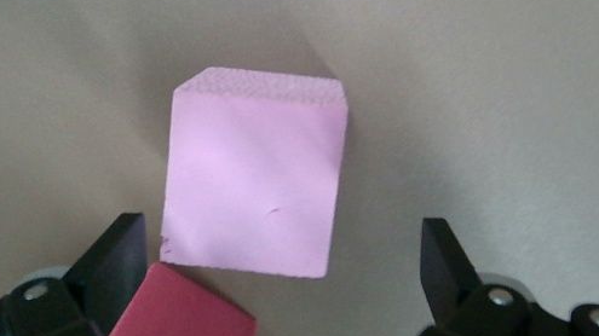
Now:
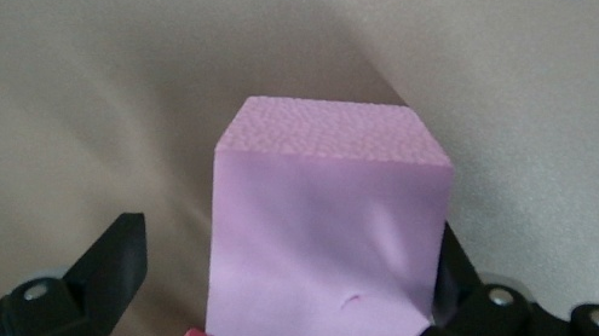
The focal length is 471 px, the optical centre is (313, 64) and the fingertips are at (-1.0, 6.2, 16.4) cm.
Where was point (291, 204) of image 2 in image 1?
[228, 135]
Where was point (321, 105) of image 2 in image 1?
[266, 75]
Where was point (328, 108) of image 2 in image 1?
[271, 76]
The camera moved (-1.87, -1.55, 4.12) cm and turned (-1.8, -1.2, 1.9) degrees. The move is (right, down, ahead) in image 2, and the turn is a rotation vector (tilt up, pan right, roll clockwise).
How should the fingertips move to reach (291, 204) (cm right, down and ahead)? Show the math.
Same point in image 1: (228, 135)
Lens distortion: small
Corrected for the turn = (228, 135) rotated by (1.8, 1.2, -1.9) degrees = (241, 122)
Parallax in y = 122 − 204 = -82 px
Pixels from centre = 122 − 64 = 58 px
Depth = (focal length × move down − pixels from centre × move ahead) / parallax = (471 × (-1.55) − 58 × 4.12) / (-82) = (-730.05 − 238.96) / (-82) = -969.01 / (-82) = 11.8 cm
Right of the camera = (x − centre x) × depth / focal length = (291 − 313) × 11.8 / 471 = -0.6 cm
Down from the camera = (y − centre y) × depth / focal length = (204 − 64) × 11.8 / 471 = 3.5 cm
Offset = (right, down, depth) − fingertips = (-0.6, 3.5, 11.8) − (-1.0, 6.2, 16.4) = (0.4, -2.7, -4.6) cm
Is that point where the fingertips would close? no
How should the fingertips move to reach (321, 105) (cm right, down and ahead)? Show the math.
Same point in image 1: (266, 75)
Lens distortion: small
Corrected for the turn = (266, 75) rotated by (1.8, 1.2, -1.9) degrees = (276, 62)
Parallax in x = 276 − 321 = -45 px
Pixels from centre = 276 − 313 = -37 px
Depth = (focal length × move right − pixels from centre × move ahead) / parallax = (471 × (-1.87) − (-37) × 4.12) / (-45) = (-880.77 − (-152.44)) / (-45) = -728.33 / (-45) = 16.2 cm
Right of the camera = (x − centre x) × depth / focal length = (321 − 313) × 16.2 / 471 = 0.3 cm
Down from the camera = (y − centre y) × depth / focal length = (105 − 64) × 16.2 / 471 = 1.4 cm
Offset = (right, down, depth) − fingertips = (0.3, 1.4, 16.2) − (-1.0, 6.2, 16.4) = (1.3, -4.8, -0.2) cm
Is that point where the fingertips would close? no
